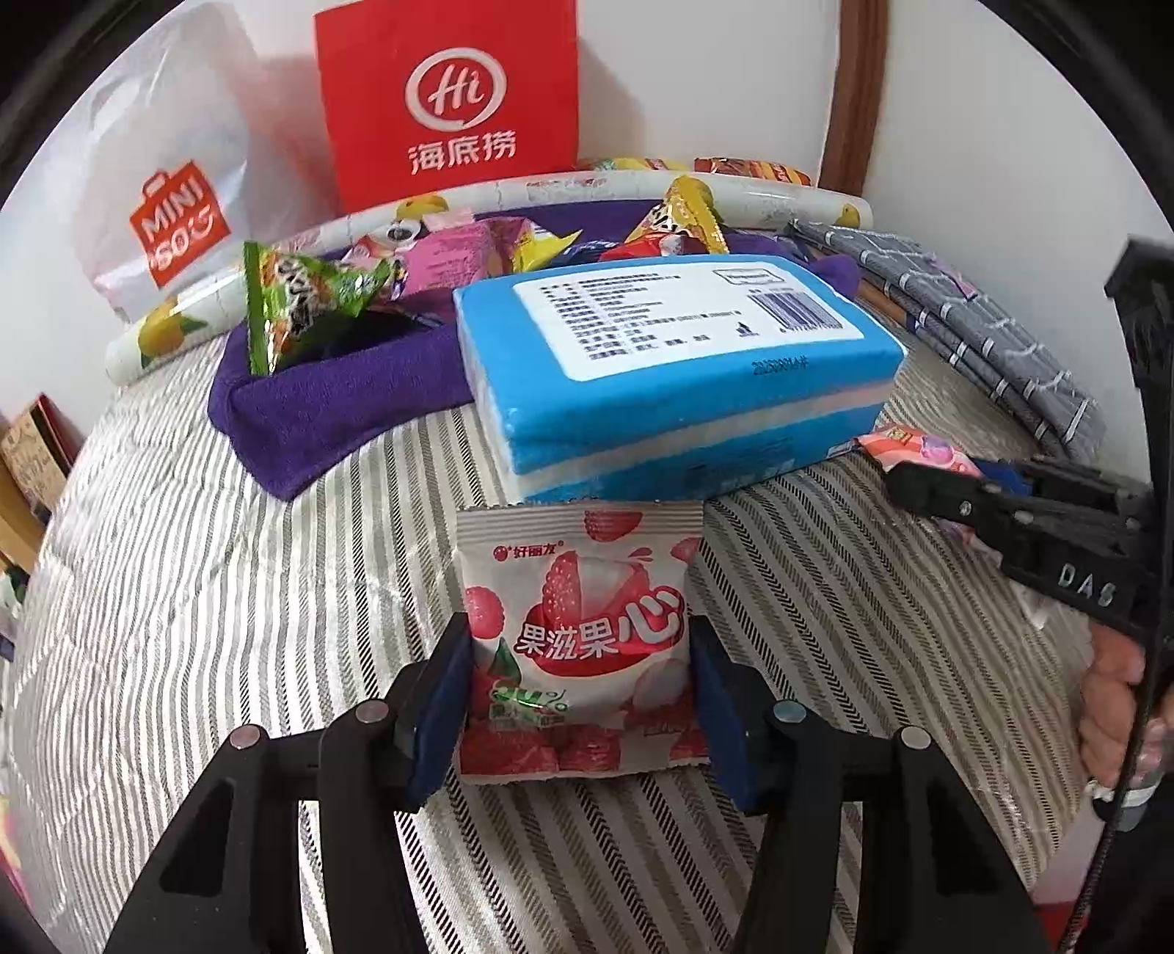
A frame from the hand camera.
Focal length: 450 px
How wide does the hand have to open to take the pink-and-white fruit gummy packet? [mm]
Roughly 51 millimetres.
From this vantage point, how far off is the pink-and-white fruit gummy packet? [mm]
Roughly 104 millimetres.
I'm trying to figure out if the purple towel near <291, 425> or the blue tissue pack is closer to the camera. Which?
The blue tissue pack.
